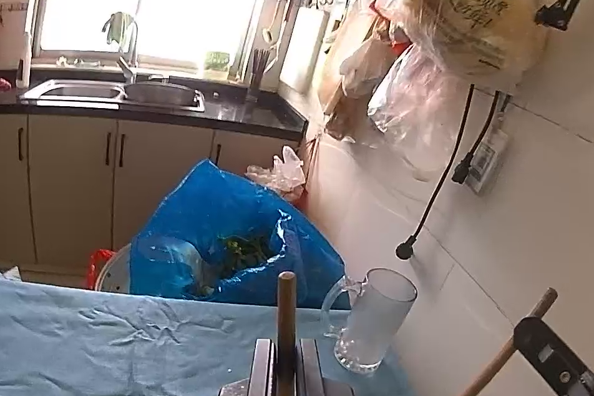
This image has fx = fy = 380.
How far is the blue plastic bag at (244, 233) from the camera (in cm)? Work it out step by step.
True size ≈ 41.2 cm
Opposite edges: (144, 225), (328, 241)
Size in pixels = √((328 − 144)² + (241 − 225)²) = 185 px
Distance from the camera = focal length × true size ÷ size in pixels = 380 × 41.2 ÷ 185 = 84.6 cm
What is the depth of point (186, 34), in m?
1.672
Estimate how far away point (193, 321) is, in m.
0.573
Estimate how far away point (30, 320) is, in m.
0.466
